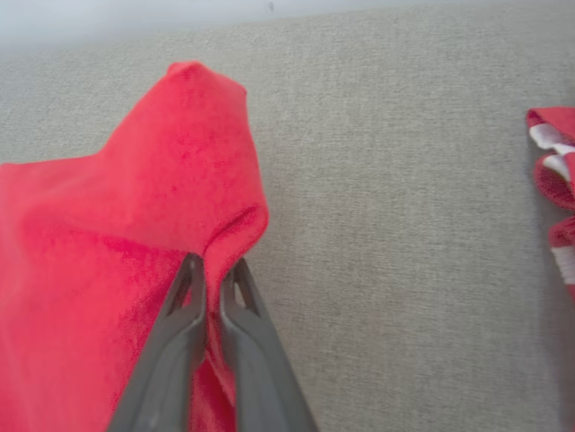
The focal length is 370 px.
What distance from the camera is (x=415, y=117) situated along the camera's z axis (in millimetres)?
216

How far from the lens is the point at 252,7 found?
409 millimetres

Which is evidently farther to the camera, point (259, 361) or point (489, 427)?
point (489, 427)

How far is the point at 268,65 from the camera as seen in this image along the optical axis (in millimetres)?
248

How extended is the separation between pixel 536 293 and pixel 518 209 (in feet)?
0.128

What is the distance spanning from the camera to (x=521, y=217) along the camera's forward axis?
0.186 m

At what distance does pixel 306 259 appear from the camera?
18.5cm

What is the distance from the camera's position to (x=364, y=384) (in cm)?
16.2

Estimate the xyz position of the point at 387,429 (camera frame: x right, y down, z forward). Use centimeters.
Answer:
(4.0, 8.7, 15.6)

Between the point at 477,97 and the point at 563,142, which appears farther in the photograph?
the point at 477,97

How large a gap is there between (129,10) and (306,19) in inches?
10.84

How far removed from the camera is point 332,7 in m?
0.405

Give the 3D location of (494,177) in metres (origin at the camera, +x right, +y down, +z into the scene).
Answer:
(0.099, -0.019, 0.196)

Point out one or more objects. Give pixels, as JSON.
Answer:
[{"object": "red garment", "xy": [62, 297]}]

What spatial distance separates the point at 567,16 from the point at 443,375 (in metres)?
0.226

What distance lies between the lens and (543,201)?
18.9 centimetres

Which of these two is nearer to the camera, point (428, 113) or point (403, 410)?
point (403, 410)

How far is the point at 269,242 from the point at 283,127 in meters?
0.073
